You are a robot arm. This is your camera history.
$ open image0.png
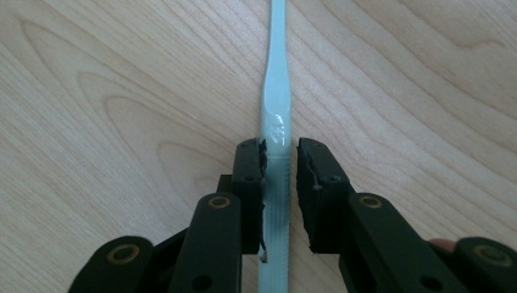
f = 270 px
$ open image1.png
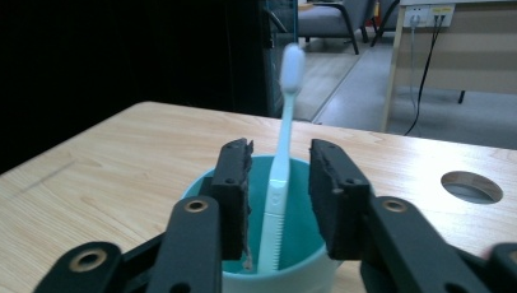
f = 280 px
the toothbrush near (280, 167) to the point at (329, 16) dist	3.195m
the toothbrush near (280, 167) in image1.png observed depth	0.166m
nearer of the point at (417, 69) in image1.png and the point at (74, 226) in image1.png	the point at (74, 226) in image1.png
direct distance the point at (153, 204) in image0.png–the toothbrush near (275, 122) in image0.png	0.064m
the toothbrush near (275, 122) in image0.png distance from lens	0.100m
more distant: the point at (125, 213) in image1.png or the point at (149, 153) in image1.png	the point at (149, 153) in image1.png
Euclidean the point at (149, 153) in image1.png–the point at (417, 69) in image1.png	1.258m
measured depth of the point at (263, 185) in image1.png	0.183m
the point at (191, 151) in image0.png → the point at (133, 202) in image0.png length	0.034m
